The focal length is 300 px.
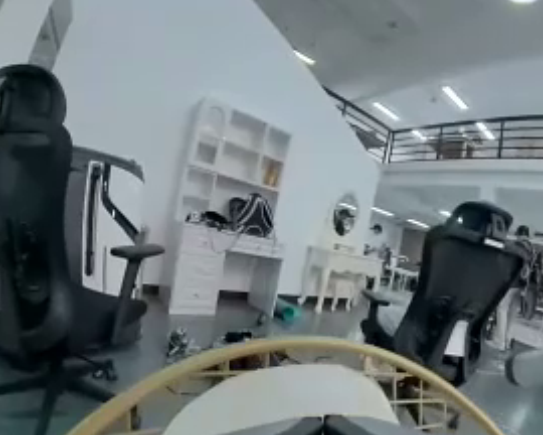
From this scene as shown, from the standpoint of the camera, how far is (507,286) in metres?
0.97

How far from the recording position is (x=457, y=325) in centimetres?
98.5

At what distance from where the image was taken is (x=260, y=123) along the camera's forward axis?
115.38 inches

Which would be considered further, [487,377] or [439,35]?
[439,35]

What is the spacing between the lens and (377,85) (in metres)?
6.84

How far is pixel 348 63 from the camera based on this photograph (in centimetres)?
727.8

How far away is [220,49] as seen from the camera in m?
2.81

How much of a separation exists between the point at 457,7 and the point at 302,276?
18.522 ft

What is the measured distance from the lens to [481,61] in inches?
186.78

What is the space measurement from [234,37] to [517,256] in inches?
119.11

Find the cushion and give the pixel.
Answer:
[264,411]

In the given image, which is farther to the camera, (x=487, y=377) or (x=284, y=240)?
(x=284, y=240)

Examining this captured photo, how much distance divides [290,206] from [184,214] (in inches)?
45.79

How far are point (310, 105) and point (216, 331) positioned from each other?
8.453 ft

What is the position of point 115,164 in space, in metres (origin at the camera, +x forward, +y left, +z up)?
(1.488, 0.783, 0.282)

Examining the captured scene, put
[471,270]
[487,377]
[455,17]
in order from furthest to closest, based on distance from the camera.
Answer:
[455,17]
[487,377]
[471,270]

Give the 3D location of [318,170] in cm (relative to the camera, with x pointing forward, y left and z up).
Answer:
(346.0, -53.3, 55.3)

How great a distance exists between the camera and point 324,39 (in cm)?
664.3
